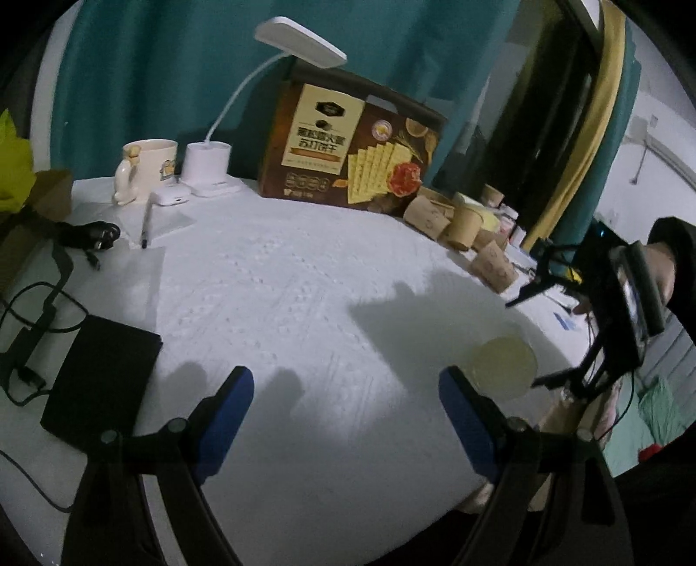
Estimate the real-world distance between the spot at (356, 193) and the spot at (195, 184). (Unit: centimetres) Number only.
Answer: 29.8
At what distance from the camera does the spot at (195, 184) appear? (Unit: centimetres) Number only.
Answer: 36.7
Which lies at the greater depth: the spot at (487, 161) or the spot at (379, 267)?
Answer: spot at (487, 161)
Which one is farther, camera-wise: the spot at (256, 399) or the spot at (356, 193)?
Answer: spot at (356, 193)
How far would I have to move to get from the spot at (487, 161) to the spot at (379, 267) in a straight line? (Unit: centimetres) Number only.
Answer: 123.6
